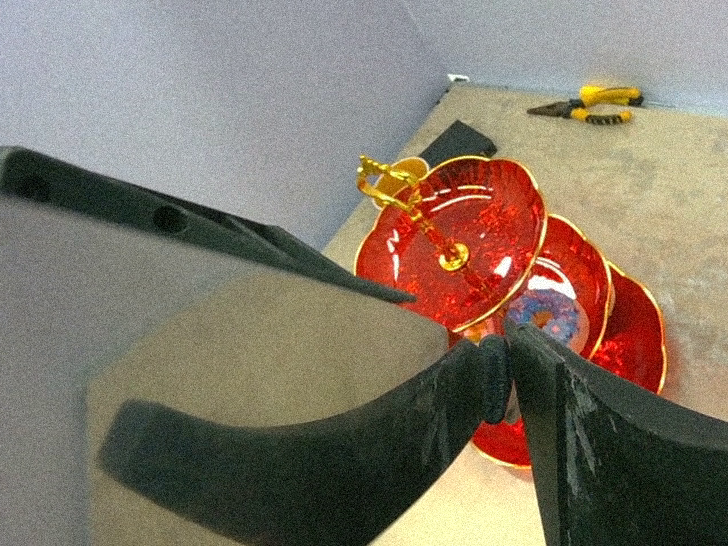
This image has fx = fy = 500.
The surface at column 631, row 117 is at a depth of 61.7 centimetres.
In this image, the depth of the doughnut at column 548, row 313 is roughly 38.9 centimetres.
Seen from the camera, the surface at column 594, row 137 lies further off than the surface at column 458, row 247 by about 27.3 centimetres.
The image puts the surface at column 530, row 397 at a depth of 12.3 centimetres.
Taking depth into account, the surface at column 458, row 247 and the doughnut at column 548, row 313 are 9.7 centimetres apart.
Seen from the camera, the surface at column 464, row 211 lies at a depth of 37.8 centimetres.
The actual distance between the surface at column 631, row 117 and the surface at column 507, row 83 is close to 27.1 centimetres.
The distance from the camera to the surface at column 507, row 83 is 83.6 centimetres.
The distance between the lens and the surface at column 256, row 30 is 73.7 centimetres.
